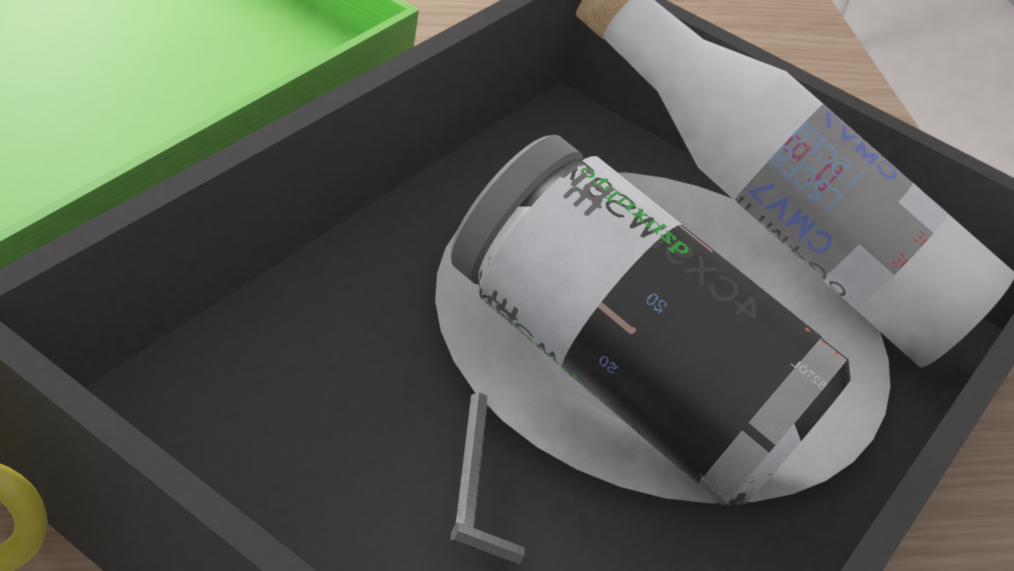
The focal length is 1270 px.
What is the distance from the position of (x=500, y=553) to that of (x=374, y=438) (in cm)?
7.7

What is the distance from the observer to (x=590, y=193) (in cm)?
48.1

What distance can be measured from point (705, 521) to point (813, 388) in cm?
8.7

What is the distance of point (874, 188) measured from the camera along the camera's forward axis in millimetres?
564

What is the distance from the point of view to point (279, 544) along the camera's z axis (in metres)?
0.384

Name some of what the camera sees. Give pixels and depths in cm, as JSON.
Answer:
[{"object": "jar", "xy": [647, 317], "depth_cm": 46.4}]

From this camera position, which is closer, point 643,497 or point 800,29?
point 643,497

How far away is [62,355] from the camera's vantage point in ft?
1.590

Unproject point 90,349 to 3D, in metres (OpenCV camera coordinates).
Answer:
(-0.163, 0.025, 0.497)

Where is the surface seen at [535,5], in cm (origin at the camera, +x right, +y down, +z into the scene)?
(1.5, -14.5, 65.5)

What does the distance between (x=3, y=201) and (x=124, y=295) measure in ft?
0.398

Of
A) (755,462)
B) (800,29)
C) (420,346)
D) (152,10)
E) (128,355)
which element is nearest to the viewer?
(755,462)

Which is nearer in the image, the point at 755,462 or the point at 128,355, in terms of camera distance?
the point at 755,462

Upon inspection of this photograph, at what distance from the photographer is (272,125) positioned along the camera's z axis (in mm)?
536

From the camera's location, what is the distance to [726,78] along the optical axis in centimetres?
57.7

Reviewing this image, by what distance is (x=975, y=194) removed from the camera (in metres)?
0.610

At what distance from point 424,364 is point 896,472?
0.688ft

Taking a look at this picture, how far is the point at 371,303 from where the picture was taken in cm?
57.1
